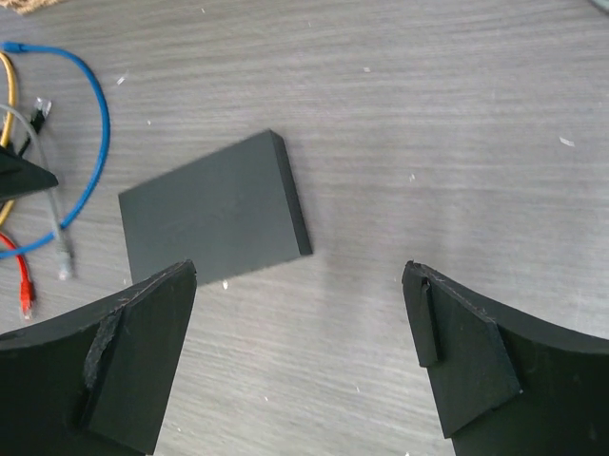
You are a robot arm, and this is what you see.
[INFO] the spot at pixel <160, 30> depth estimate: 36.0 cm.
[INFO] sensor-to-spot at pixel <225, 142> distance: 32.4 cm.
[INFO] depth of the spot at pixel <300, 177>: 29.6 cm.
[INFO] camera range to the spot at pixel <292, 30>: 30.7 cm.
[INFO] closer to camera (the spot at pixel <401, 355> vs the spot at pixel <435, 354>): The spot at pixel <435, 354>.
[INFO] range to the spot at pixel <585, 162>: 22.7 cm.
